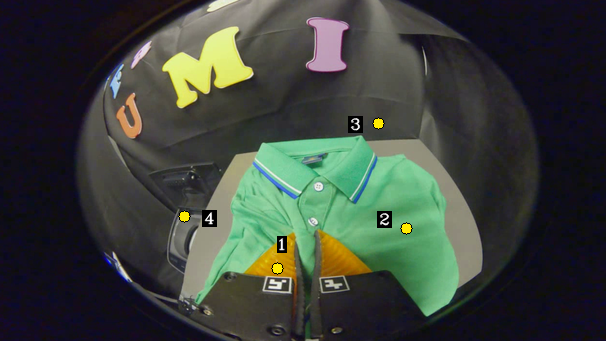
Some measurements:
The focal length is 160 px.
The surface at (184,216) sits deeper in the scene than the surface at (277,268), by 39 cm.
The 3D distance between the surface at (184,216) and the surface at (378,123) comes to 91 cm.
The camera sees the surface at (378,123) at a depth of 56 cm.
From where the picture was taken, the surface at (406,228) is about 12 cm away.
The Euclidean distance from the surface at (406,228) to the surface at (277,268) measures 12 cm.
